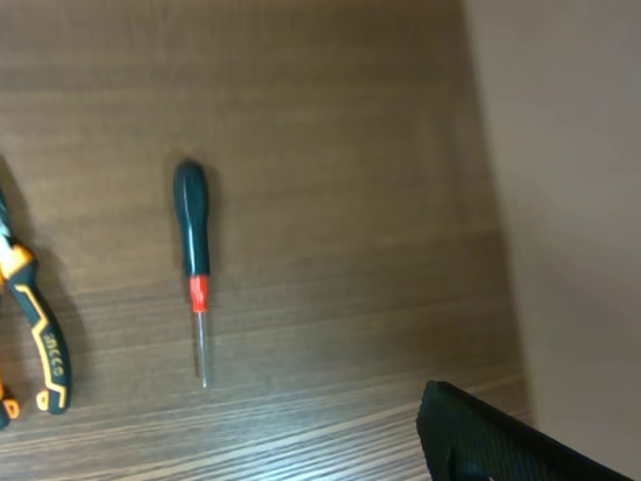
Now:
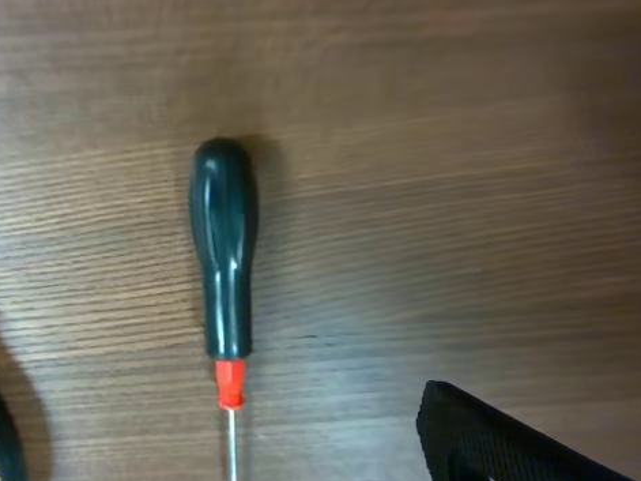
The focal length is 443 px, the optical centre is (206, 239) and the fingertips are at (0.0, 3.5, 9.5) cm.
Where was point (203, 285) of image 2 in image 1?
[181, 235]
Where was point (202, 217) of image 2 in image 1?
[180, 197]
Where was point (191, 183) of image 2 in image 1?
[173, 184]
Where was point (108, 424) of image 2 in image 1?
[123, 338]
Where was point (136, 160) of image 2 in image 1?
[143, 175]
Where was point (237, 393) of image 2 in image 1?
[203, 300]
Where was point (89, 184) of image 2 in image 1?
[117, 188]
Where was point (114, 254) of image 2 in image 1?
[130, 227]
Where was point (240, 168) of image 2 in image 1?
[199, 172]
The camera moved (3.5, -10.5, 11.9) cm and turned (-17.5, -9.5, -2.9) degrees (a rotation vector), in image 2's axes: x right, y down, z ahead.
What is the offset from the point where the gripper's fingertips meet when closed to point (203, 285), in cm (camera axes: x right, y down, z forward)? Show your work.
In image 1: (181, 235)
Lens distortion: small
Without the rotation = (181, 235) rotated by (17.5, 9.5, 2.9) degrees = (260, 95)
Parallax in y = 95 - 285 = -190 px
Pixels from centre = 95 - 239 = -144 px
Depth = (focal length * move down - pixels from centre * move ahead) / parallax = (443 * (-10.5) - (-144) * 11.9) / (-190) = (-4651.5 - (-1713.6)) / (-190) = -2937.9 / (-190) = 15.5 cm
Right of the camera = (x - centre x) * depth / focal length = (203 - 206) * 15.5 / 443 = -0.1 cm
Down from the camera = (y - centre y) * depth / focal length = (285 - 239) * 15.5 / 443 = 1.6 cm
Offset = (right, down, depth) - fingertips = (-0.1, 1.6, 15.5) - (0.0, 3.5, 9.5) = (-0.1, -1.9, 6.0) cm
Between the fingers? no
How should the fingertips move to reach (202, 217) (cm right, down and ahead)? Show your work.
In image 1: (180, 197)
Lens distortion: small
Without the rotation = (180, 197) rotated by (17.5, 9.5, 2.9) degrees = (261, 51)
Parallax in y = 51 - 217 = -166 px
Pixels from centre = 51 - 239 = -188 px
Depth = (focal length * move down - pixels from centre * move ahead) / parallax = (443 * (-10.5) - (-188) * 11.9) / (-166) = (-4651.5 - (-2237.2)) / (-166) = -2414.3 / (-166) = 14.5 cm
Right of the camera = (x - centre x) * depth / focal length = (202 - 206) * 14.5 / 443 = -0.1 cm
Down from the camera = (y - centre y) * depth / focal length = (217 - 239) * 14.5 / 443 = -0.7 cm
Offset = (right, down, depth) - fingertips = (-0.1, -0.7, 14.5) - (0.0, 3.5, 9.5) = (-0.1, -4.2, 5.0) cm
Between the fingers? no
